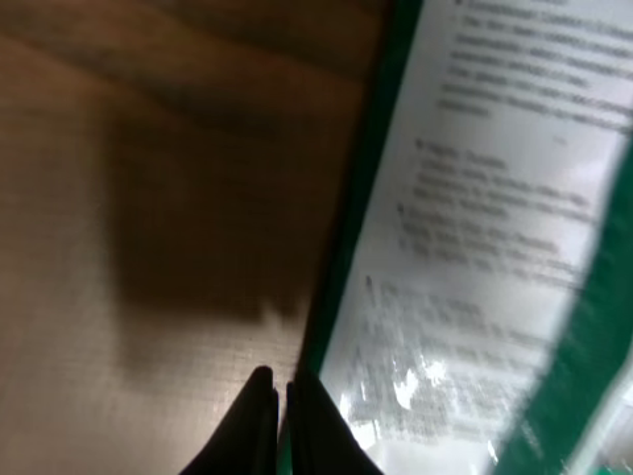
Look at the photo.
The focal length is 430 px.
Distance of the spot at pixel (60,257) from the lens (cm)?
9.8 cm
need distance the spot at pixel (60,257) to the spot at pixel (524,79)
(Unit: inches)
4.5 in
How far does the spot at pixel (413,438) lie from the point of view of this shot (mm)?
112 mm
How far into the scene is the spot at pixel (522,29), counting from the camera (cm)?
9.5 cm
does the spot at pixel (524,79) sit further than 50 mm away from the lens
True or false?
true
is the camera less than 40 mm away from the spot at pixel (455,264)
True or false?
false
